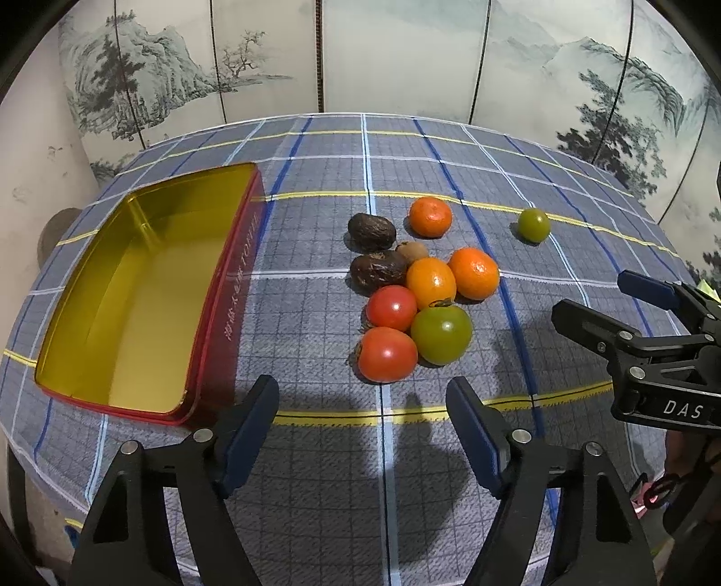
<question>Which of the two, the surface at (505,255) or the surface at (484,144), is further from the camera?
A) the surface at (484,144)
B) the surface at (505,255)</question>
<answer>A)</answer>
<question>Which of the two, the surface at (204,102) or the surface at (549,385), is further from the camera?
A) the surface at (549,385)
B) the surface at (204,102)</question>
<answer>B)</answer>
<question>Which of the two, the surface at (568,179) or the surface at (478,341), is further from the camera?
A) the surface at (568,179)
B) the surface at (478,341)</question>
<answer>A)</answer>
